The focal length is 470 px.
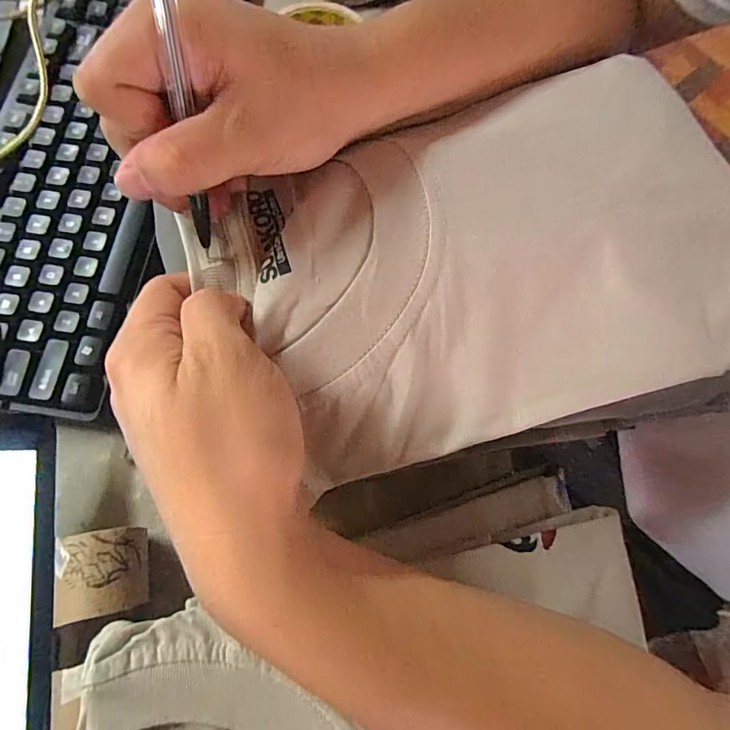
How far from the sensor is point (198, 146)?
0.537ft

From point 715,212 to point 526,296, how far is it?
3.98 inches

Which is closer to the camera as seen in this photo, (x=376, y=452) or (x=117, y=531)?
(x=376, y=452)

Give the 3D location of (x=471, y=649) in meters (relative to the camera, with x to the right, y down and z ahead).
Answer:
(0.037, 0.098, 0.163)

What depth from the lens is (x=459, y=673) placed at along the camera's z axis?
0.505 feet

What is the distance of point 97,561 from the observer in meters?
0.23

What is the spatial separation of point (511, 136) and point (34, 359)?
0.963 ft

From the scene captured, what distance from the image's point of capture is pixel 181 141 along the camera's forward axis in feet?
0.53

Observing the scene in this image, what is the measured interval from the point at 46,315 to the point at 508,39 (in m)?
0.30

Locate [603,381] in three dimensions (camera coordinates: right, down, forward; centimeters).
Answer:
(10.0, 0.6, 19.8)

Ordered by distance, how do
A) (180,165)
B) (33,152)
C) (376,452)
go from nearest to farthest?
1. (180,165)
2. (376,452)
3. (33,152)

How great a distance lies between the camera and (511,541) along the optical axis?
0.25m

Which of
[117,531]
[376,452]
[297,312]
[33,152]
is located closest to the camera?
[297,312]

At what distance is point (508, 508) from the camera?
276 millimetres

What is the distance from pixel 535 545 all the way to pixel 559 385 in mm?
98

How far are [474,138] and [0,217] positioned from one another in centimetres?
30.3

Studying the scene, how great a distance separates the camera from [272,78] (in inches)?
6.68

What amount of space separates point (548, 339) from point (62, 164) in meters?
0.33

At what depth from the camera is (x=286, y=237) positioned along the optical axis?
0.20m

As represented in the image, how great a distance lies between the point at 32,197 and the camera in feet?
1.02

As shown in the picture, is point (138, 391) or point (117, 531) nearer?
point (138, 391)

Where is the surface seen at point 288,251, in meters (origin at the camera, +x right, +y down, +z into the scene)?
(-0.032, -0.048, 0.197)

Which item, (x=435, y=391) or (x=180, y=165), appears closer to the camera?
(x=180, y=165)
